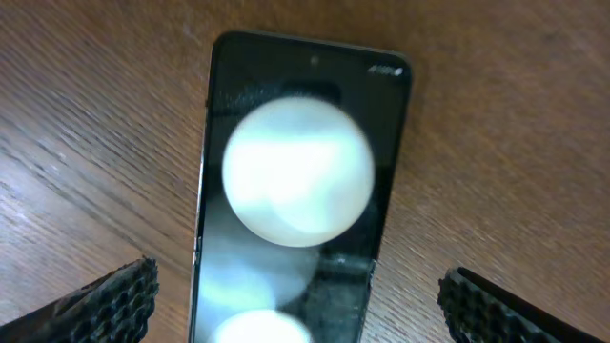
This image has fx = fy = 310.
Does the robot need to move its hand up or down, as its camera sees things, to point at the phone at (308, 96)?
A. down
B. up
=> B. up
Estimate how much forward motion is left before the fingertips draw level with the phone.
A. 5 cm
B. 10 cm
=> A. 5 cm
